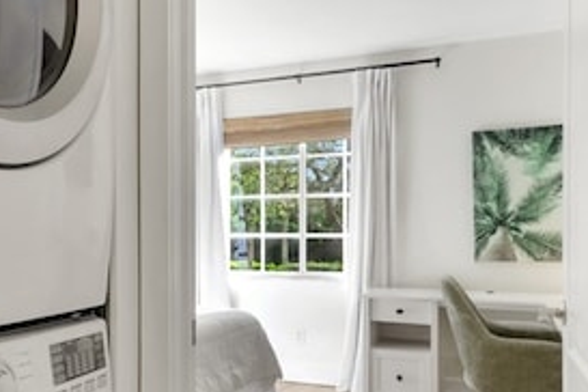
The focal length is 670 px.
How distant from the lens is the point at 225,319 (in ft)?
11.0

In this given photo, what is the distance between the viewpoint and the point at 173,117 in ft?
4.14

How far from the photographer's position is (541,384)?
334cm

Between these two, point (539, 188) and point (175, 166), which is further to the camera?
point (539, 188)

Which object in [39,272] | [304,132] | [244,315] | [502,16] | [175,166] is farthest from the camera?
[304,132]

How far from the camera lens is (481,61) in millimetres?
4805

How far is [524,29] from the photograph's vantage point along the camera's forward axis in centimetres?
460

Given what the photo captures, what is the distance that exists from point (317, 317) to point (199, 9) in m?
2.42

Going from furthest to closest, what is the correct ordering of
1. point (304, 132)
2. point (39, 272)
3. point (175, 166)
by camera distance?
point (304, 132) > point (175, 166) > point (39, 272)

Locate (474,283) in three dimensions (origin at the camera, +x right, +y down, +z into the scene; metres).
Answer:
(1.15, 0.59, 4.68)

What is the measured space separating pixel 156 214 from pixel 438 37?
3792mm

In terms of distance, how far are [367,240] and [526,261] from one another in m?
0.98

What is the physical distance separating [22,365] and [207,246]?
14.7 feet

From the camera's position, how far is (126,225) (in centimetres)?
119

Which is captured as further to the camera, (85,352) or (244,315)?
(244,315)

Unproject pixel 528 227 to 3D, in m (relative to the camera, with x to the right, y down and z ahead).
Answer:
(1.42, 0.22, 4.56)

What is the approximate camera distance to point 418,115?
4.92 metres

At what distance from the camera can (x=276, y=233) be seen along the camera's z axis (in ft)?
17.4

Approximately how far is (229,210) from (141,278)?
13.7ft

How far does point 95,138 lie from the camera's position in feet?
3.37

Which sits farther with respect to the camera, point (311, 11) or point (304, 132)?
point (304, 132)

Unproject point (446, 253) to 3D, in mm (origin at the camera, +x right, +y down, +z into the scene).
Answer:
(991, 405, 4798)

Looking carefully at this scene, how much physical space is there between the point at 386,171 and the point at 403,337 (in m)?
1.13
